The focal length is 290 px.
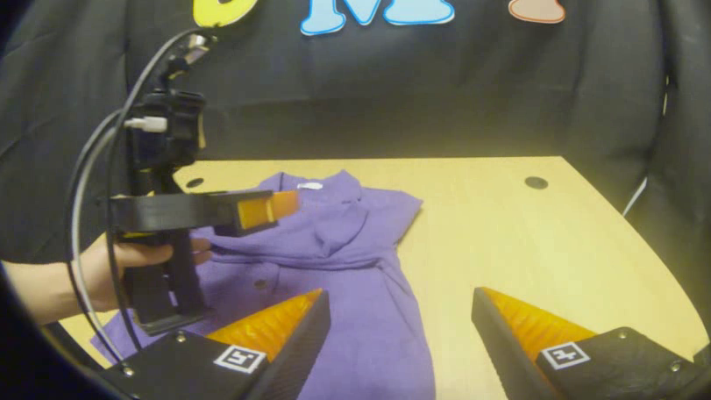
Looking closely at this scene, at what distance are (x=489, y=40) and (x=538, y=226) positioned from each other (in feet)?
1.49

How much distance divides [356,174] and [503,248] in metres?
0.37

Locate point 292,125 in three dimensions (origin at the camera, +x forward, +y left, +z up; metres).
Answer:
(0.709, 0.172, 0.218)

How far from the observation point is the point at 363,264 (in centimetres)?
37.8

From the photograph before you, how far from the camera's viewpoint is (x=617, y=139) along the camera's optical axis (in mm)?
456

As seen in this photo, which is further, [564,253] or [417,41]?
[417,41]

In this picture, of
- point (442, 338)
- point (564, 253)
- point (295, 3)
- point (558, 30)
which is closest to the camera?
point (442, 338)

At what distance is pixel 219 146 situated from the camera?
0.81 m

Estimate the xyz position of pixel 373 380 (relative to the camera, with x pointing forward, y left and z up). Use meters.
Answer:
(0.239, -0.007, -0.216)

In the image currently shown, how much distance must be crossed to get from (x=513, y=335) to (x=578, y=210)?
45.8 centimetres

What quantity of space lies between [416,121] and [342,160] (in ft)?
0.72

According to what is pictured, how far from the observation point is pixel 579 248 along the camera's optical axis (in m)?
0.33

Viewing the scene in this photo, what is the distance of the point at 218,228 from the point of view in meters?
0.21

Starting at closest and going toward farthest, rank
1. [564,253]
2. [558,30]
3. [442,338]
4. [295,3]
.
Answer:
1. [442,338]
2. [564,253]
3. [558,30]
4. [295,3]

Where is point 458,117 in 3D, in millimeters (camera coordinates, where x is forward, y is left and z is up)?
(595, -236, 217)

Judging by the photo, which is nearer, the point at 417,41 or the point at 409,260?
the point at 409,260

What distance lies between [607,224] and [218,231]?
1.852ft

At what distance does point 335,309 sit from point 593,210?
48.2 cm

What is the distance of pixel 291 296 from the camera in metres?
0.35

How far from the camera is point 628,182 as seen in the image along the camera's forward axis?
0.48 meters

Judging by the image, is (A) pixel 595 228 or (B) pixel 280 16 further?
(B) pixel 280 16

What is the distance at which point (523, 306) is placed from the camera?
0.366 feet

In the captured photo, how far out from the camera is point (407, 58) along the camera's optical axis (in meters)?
0.53
